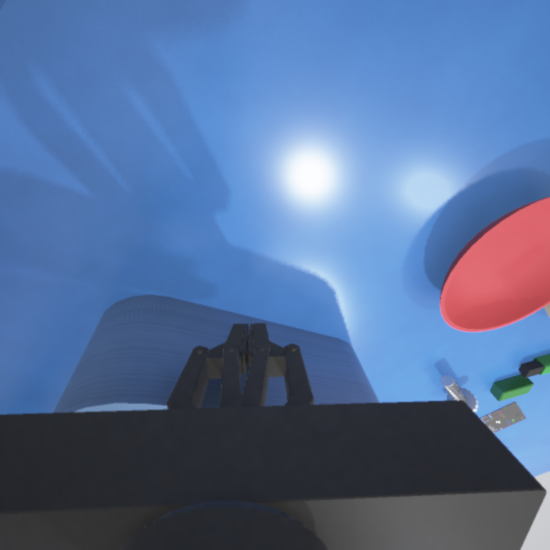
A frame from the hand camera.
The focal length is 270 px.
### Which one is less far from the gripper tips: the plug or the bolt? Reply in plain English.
Between the plug and the bolt, the closer to the fingers is the bolt.

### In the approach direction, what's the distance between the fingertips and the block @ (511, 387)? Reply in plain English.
Only counting the approach direction, the block @ (511, 387) is forward of the fingertip plane by 101 millimeters.

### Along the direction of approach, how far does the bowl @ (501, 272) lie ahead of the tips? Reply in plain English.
Depth-wise, along the approach, the bowl lies in front of the fingers by 46 millimeters.

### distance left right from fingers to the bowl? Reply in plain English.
The left/right displacement of the bowl relative to the tool tip is 189 millimeters to the right.

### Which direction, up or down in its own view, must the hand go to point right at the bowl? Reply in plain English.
Judging by the wrist camera, the tool tip reaches alignment with the bowl by moving up.

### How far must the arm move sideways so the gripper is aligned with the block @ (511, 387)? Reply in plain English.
The off-center distance of the block @ (511, 387) from the gripper centerline is 292 millimeters to the right.

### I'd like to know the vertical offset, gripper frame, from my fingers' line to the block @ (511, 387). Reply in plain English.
On the wrist cam picture, the block @ (511, 387) is away from where the fingers aim, vertically, by 139 millimeters down.

